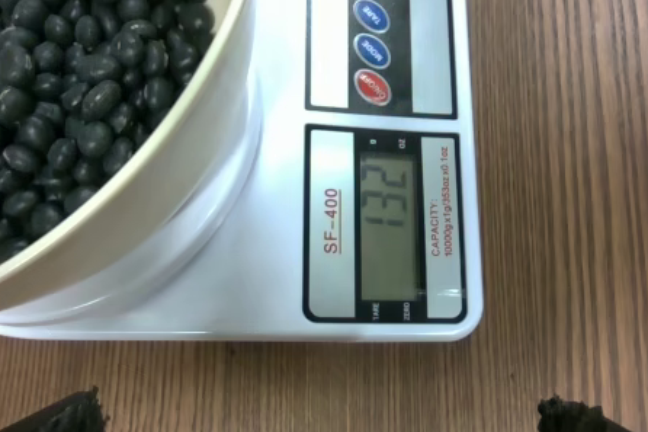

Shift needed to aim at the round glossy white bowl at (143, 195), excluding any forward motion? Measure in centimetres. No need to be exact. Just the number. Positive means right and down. (-3, -5)
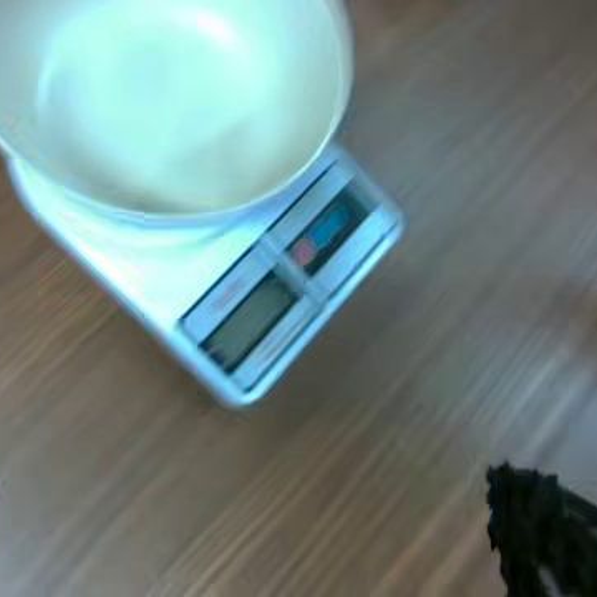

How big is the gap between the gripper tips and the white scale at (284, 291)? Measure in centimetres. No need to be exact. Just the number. 21
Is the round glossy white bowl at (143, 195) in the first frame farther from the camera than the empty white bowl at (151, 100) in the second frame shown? no
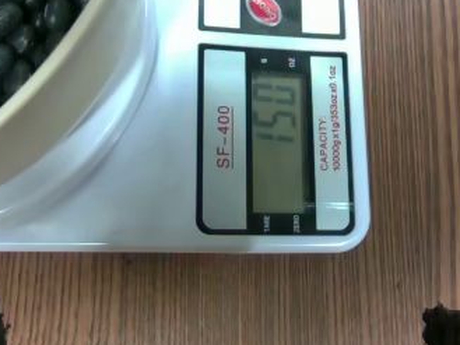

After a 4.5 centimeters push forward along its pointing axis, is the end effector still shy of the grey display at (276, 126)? yes
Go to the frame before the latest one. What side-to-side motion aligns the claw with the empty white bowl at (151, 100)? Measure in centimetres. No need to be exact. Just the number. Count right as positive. -5
